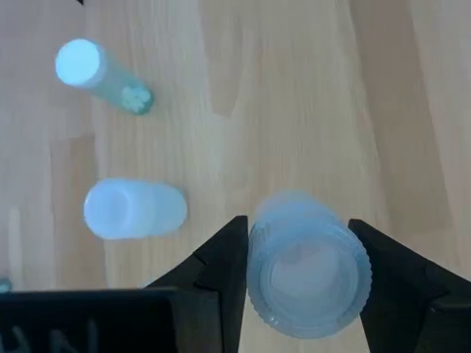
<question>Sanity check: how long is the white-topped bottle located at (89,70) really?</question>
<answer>2.5 in</answer>
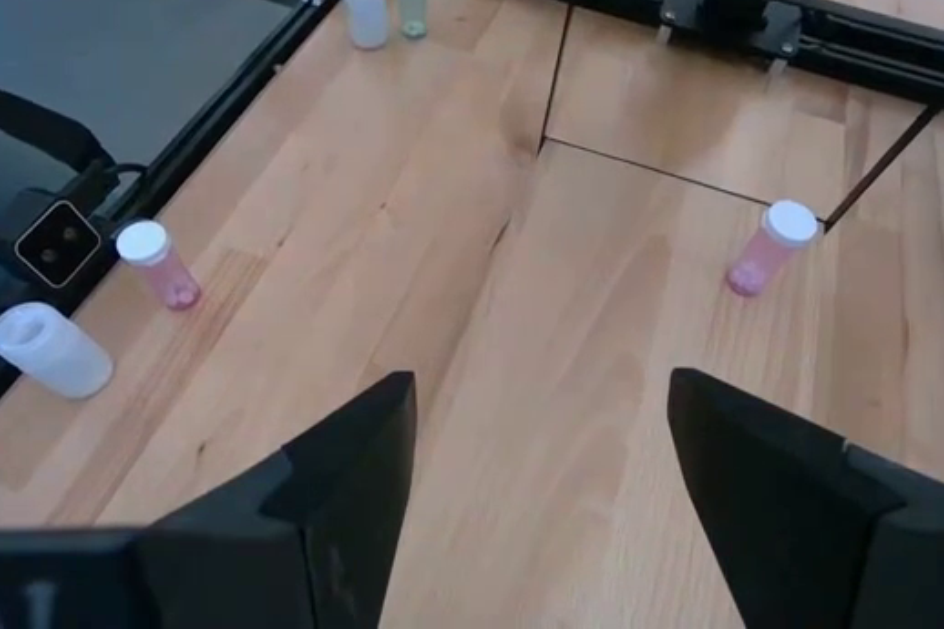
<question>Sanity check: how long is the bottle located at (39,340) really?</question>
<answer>2.5 in</answer>
